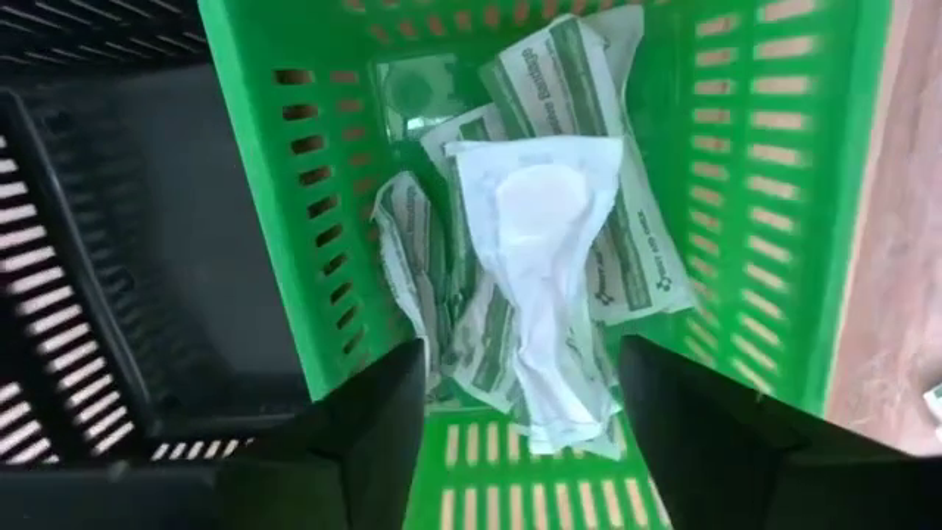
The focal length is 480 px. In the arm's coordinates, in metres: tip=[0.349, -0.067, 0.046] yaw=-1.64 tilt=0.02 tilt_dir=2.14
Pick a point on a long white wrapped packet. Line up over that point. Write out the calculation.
Long white wrapped packet: at (540, 280)
Going straight down, the gripper lands at: (516, 335)
Offset right in the image ≈ 0.006 m
Offset up in the image ≈ 0.014 m
Image right, in the arm's axes = (cos(yaw), sin(yaw)) = (cos(-1.64), sin(-1.64)) = (-0.069, -0.998)
Image up, in the arm's axes = (-sin(yaw), cos(yaw)) = (0.998, -0.069)
Move = offset right × image right + offset up × image up = 0.006 × (-0.069, -0.998) + 0.014 × (0.998, -0.069) = (0.014, -0.007) m
Goal = tip + move = (0.349, -0.067) + (0.014, -0.007) = (0.363, -0.074) m
Length of the move = √(0.014² + (-0.007)²) = 0.016 m
Lined up before the move (within 0.02 m)? 0.016 < 0.02, so yes
